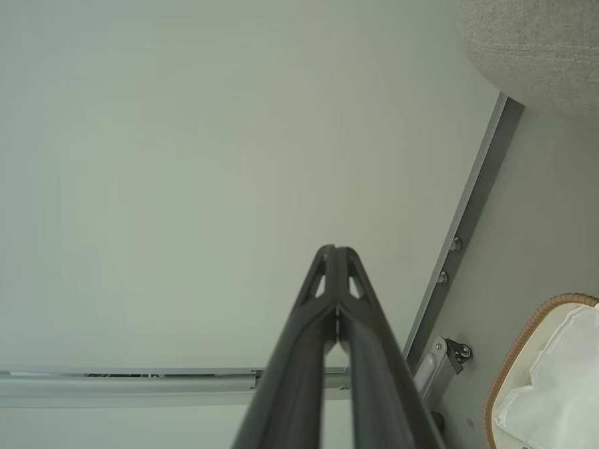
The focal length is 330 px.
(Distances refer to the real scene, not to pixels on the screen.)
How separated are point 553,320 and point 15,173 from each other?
85.7cm

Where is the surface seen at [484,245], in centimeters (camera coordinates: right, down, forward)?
(41.8, 4.7, 70.3)

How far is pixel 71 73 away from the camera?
1.730ft

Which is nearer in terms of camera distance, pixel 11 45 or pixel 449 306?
pixel 11 45

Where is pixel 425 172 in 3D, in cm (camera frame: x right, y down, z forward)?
(25.6, -10.6, 64.7)

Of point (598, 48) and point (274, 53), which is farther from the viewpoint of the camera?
point (274, 53)

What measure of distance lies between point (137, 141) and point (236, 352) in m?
0.56

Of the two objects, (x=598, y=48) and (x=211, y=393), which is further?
(x=211, y=393)

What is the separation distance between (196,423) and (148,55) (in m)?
0.72

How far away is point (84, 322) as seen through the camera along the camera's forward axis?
29.87 inches

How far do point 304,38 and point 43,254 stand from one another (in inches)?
25.16

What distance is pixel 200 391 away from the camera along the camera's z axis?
0.79 m

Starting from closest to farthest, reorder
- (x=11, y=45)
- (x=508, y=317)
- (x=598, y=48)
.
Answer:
(x=598, y=48), (x=11, y=45), (x=508, y=317)

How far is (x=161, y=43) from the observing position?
0.52 m

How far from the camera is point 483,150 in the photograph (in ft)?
2.06

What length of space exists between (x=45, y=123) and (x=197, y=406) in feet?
2.08

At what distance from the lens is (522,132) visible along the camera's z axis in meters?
0.62

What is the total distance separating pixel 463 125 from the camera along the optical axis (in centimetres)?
60.4

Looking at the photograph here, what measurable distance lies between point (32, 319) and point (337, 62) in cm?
82.8

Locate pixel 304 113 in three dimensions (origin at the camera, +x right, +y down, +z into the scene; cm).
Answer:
(1.1, -19.8, 58.5)

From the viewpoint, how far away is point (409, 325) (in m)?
0.86

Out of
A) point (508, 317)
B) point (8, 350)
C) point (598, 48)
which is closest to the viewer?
point (598, 48)

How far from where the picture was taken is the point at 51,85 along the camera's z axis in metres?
0.53
